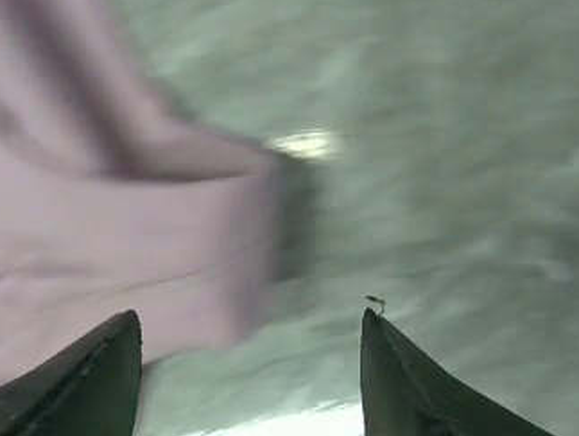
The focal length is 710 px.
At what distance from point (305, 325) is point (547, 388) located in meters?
0.07

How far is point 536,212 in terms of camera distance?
0.20 m

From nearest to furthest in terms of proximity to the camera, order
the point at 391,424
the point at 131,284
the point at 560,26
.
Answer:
the point at 391,424, the point at 560,26, the point at 131,284

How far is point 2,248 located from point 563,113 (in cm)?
19.3

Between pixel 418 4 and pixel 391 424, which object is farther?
pixel 418 4

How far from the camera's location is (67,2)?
23.6 cm

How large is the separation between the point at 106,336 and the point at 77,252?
12.3cm

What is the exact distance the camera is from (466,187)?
0.20 meters

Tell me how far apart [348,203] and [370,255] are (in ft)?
0.06

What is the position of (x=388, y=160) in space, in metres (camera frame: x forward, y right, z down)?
(0.208, 0.029, -0.017)

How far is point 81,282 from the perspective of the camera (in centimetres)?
24.5

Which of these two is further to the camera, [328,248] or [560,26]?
[328,248]

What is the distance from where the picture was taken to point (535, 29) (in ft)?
0.63

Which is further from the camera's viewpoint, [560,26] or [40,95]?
[40,95]

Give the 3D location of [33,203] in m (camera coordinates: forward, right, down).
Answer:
(0.248, -0.091, -0.005)

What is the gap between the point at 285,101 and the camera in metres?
0.22

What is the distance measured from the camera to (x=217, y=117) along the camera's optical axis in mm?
223

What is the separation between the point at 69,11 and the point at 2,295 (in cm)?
10.4

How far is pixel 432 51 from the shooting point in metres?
0.20

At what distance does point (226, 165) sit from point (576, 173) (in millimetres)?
102

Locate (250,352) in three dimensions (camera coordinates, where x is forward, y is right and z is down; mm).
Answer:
(228, -13, 44)

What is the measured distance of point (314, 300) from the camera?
0.719ft

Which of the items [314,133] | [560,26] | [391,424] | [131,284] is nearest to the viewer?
[391,424]
